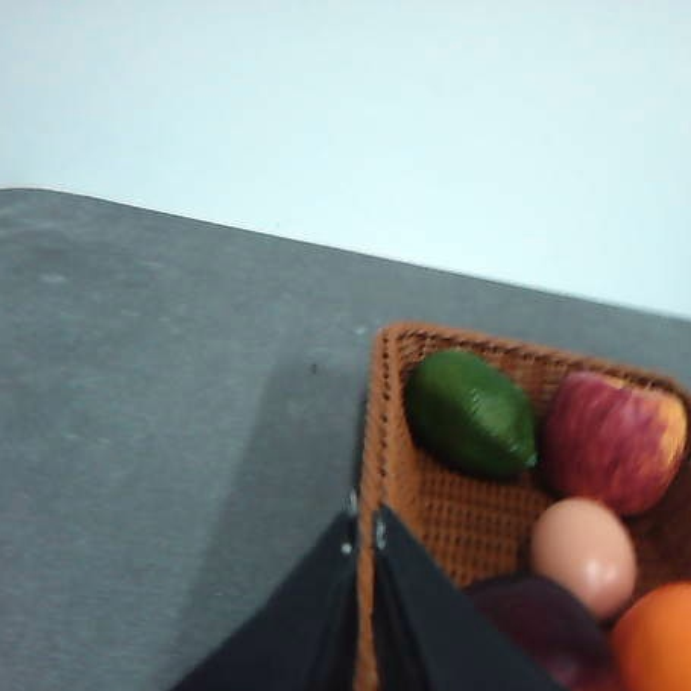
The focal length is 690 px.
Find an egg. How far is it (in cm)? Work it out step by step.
Position in the image: (585, 555)
Opposite edges: (539, 517), (633, 585)
Apparent span = sqrt((633 - 539)^2 + (585 - 517)^2) = 116 px
Physical span: about 4.8 cm
Distance = focal length * physical span / apparent span = 690 * 4.8 / 116 = 28.6 cm
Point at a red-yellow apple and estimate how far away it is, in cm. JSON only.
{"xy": [614, 441], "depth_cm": 34.4}
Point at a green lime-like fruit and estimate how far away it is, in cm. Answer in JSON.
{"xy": [473, 412], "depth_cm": 36.4}
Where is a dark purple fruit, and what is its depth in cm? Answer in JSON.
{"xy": [550, 632], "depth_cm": 21.3}
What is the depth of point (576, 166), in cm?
68.8
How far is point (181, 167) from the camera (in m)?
0.702
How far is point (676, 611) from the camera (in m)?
0.240
